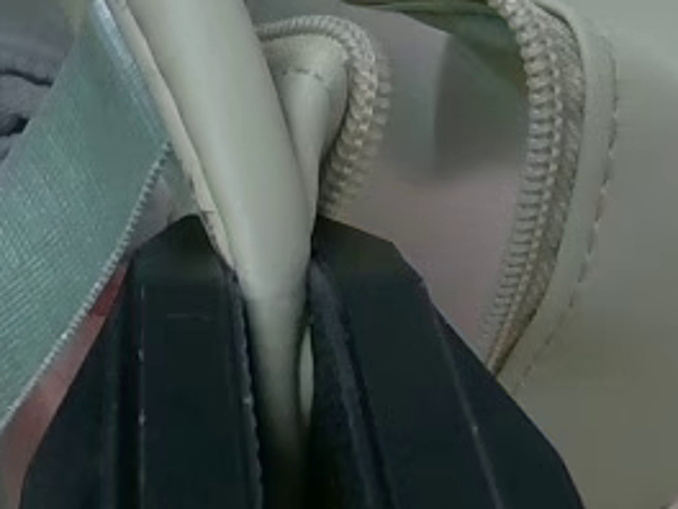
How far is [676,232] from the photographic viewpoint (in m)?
0.10

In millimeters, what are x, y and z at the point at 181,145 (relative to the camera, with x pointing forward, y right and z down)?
(85, -13, -9)

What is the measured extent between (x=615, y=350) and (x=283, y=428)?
0.04 m

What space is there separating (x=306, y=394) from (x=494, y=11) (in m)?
0.04

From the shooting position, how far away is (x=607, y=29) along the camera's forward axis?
9.4 centimetres

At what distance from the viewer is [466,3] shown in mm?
97

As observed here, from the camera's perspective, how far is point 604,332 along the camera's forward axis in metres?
0.10

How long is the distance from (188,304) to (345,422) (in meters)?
0.01

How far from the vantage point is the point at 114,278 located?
9.5cm

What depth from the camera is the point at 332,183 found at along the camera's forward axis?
92 mm

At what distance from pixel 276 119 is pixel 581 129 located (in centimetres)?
2.7

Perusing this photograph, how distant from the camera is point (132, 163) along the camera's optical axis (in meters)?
0.09

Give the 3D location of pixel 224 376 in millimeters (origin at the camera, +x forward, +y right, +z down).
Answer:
(70, -8, 8)

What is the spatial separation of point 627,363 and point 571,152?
2.6 centimetres

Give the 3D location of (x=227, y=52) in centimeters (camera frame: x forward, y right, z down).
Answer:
(8.5, -0.9, -1.7)

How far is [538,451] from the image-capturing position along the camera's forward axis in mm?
71

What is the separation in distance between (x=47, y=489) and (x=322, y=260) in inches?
1.14

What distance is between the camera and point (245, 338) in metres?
0.07
